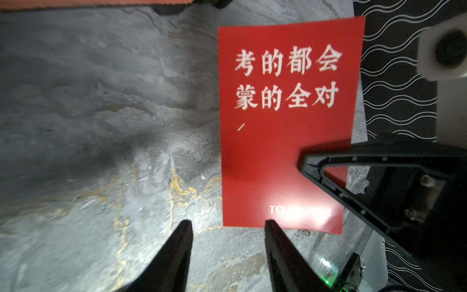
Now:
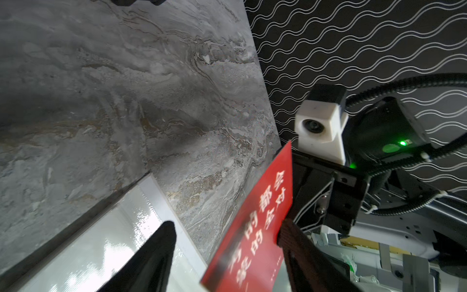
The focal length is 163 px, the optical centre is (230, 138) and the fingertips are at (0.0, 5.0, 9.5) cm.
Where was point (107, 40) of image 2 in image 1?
[139, 67]
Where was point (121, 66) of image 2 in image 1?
[154, 103]
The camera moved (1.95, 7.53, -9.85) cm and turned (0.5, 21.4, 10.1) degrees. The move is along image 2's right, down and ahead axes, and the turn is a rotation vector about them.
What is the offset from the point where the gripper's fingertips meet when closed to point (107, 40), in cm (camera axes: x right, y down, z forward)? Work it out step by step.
In image 1: (139, 67)
Lens distortion: small
Without the rotation = (139, 67) rotated by (-0.5, -21.4, -10.1) degrees = (14, 71)
Shift in x = 14 − 107 = -93 px
Pixels from centre = 14 − 230 = -216 px
Depth = (focal length × move right − pixels from centre × move ahead) / shift = (163 × 1.95 − (-216) × (-9.85)) / (-93) = (317.85 − 2127.6) / (-93) = -1809.75 / (-93) = 19.5 cm
Right of the camera ≈ -14.7 cm
Down from the camera ≈ -11.0 cm
From the fingertips = (right, down, depth) − fingertips = (-14.7, -11.0, 19.5) − (0.0, 5.0, 9.5) = (-14.7, -16.0, 10.0) cm
Between the fingers? no
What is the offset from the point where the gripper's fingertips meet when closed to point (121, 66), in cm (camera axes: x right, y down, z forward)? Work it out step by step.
In image 1: (154, 103)
Lens distortion: small
Without the rotation = (154, 103) rotated by (-0.5, -21.4, -10.1) degrees = (52, 118)
Shift in x = 52 − 121 = -69 px
Pixels from centre = 52 − 230 = -178 px
Depth = (focal length × move right − pixels from centre × move ahead) / shift = (163 × 1.95 − (-178) × (-9.85)) / (-69) = (317.85 − 1753.3) / (-69) = -1435.45 / (-69) = 20.8 cm
Right of the camera ≈ -13.9 cm
Down from the camera ≈ -8.6 cm
From the fingertips = (right, down, depth) − fingertips = (-13.9, -8.6, 20.8) − (0.0, 5.0, 9.5) = (-13.9, -13.6, 11.3) cm
Between the fingers? no
